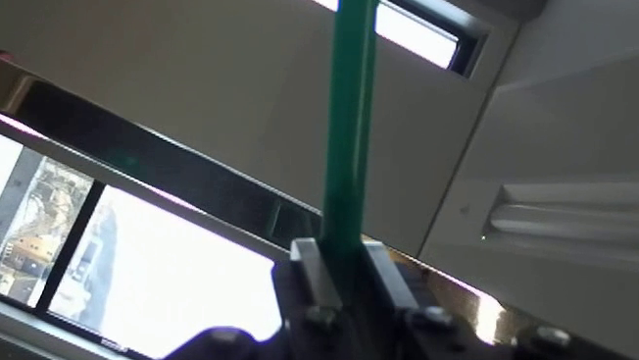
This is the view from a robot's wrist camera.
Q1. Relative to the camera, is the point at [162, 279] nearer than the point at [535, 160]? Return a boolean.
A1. False

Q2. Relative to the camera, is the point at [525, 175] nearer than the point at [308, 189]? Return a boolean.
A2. True

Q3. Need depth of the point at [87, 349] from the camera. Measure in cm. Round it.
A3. 338 centimeters.

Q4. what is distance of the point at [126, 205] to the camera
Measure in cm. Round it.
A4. The depth is 376 centimeters.

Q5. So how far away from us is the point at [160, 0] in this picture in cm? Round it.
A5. The camera is 360 centimeters from the point at [160, 0].

